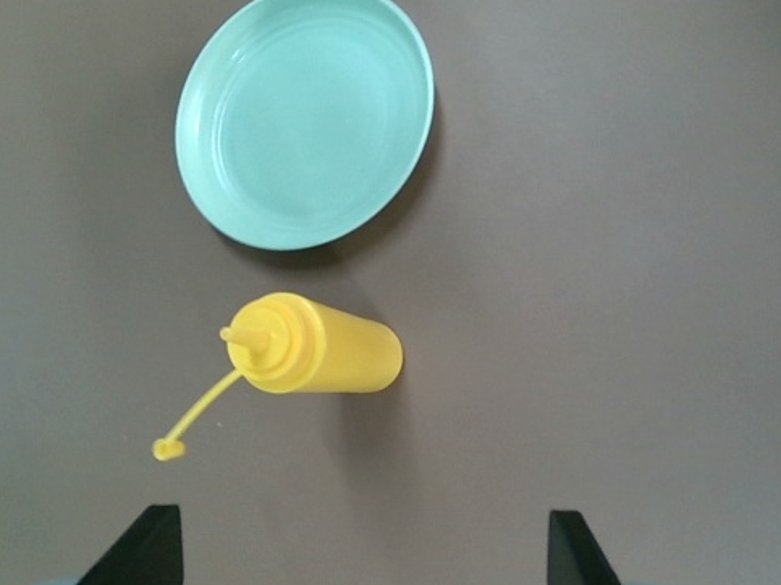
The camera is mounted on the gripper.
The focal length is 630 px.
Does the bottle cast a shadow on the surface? Yes, a soft shadow falls beside the bottle.
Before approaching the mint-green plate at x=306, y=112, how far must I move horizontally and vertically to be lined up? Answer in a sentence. To line the gripper up with the mint-green plate at x=306, y=112, it should move 2.5 inches to the left and 6.2 inches up.
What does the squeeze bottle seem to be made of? It seems to be made of plastic.
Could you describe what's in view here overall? A yellow squeeze bottle with a nozzle and a small cap on a strap stands on a plain grey-brown surface. Near it, at the top of the view, is an empty mint-green plate that is slightly cut off by the edge. Two dark gripper fingers poke in along the bottom.
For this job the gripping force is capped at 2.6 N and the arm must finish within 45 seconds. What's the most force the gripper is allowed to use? 2.6 N
